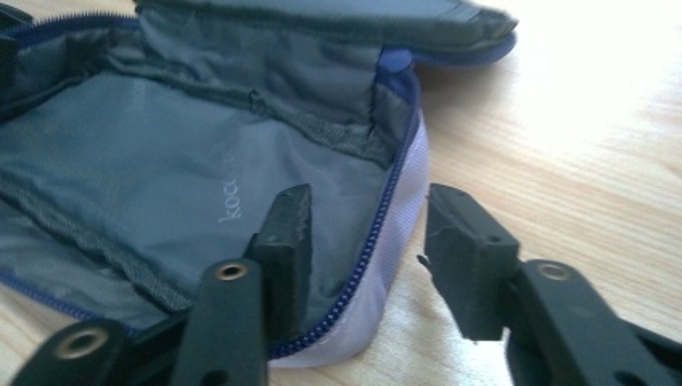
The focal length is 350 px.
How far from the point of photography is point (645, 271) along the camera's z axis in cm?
12.1

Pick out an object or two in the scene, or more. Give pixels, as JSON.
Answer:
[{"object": "mesh pocket", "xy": [98, 242]}]

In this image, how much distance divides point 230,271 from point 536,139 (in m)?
0.147

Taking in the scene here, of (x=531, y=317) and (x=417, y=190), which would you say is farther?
(x=417, y=190)

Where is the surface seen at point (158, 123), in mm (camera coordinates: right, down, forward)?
(-92, -35, 177)

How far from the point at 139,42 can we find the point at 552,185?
0.758 ft

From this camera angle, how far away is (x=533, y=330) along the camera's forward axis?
6.2cm

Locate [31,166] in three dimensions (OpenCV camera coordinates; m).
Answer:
(-0.144, -0.012, 0.162)

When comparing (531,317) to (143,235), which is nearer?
(531,317)

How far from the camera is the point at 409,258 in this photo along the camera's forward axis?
123 millimetres

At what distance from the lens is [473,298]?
0.074m

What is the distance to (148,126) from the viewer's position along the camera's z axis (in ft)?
0.577

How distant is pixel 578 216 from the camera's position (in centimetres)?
13.5

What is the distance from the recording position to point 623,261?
4.86 inches

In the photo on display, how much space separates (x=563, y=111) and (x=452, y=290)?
0.432 ft

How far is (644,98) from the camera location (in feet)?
0.544

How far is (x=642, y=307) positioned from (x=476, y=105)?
105 millimetres

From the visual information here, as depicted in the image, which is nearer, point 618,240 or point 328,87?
point 618,240
